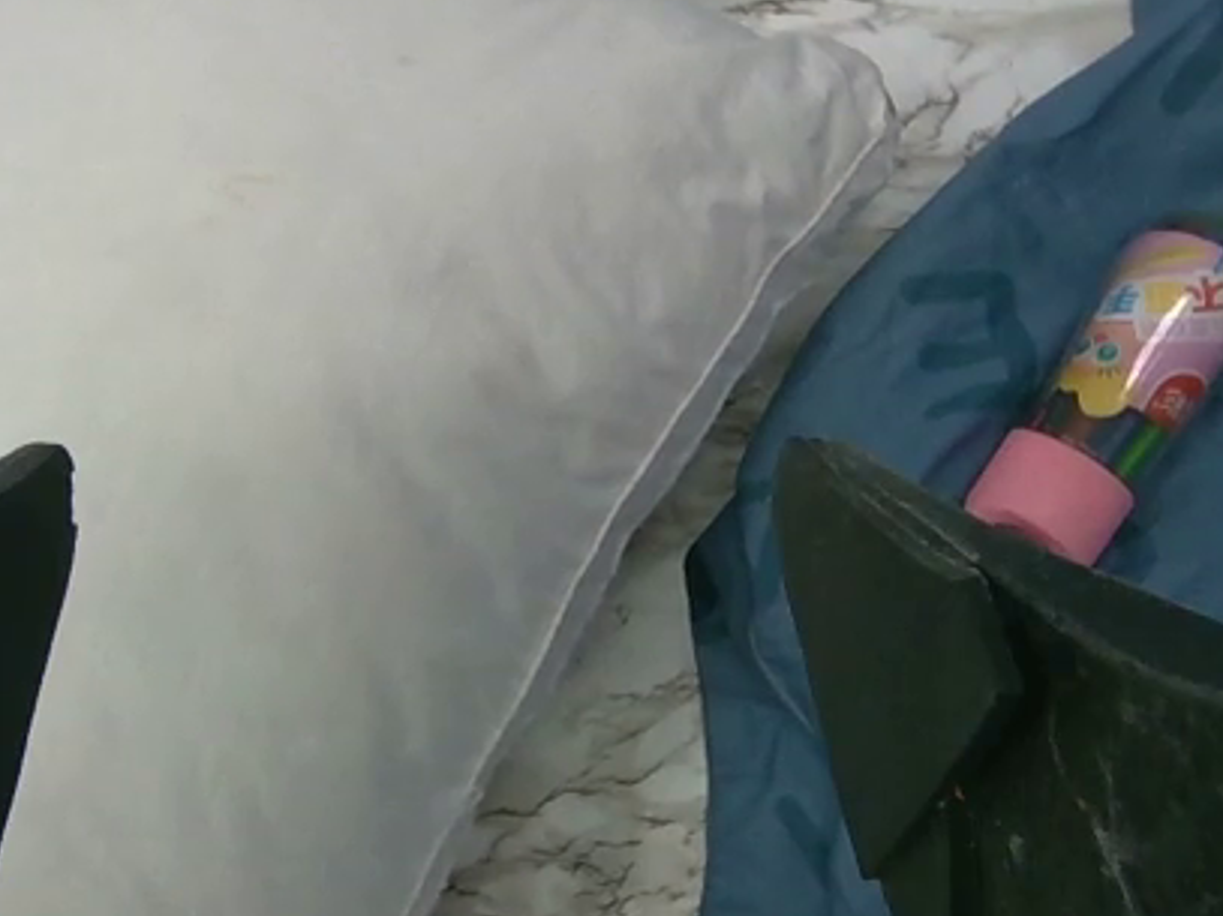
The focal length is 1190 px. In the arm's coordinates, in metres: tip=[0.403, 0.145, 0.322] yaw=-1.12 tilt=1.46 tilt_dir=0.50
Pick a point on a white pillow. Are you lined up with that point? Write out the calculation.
White pillow: at (383, 244)
Going straight down, the gripper lands at: (788, 825)
Error right in the picture: about -0.062 m
Error up in the picture: about 0.125 m
Picture right, in the arm's axes = (cos(yaw), sin(yaw)) = (cos(-1.12), sin(-1.12)) = (0.436, -0.900)
Picture up, in the arm's axes = (-sin(yaw), cos(yaw)) = (0.900, 0.436)
Move = error right * picture right + error up * picture up = -0.062 * (0.436, -0.900) + 0.125 * (0.900, 0.436) = (0.085, 0.110) m
New position = tip + move = (0.403, 0.145) + (0.085, 0.110) = (0.488, 0.255) m
Length of the move = sqrt(0.085^2 + 0.110^2) = 0.139 m
Lined up (within 0.02 m)? 0.139 >= 0.02, so no
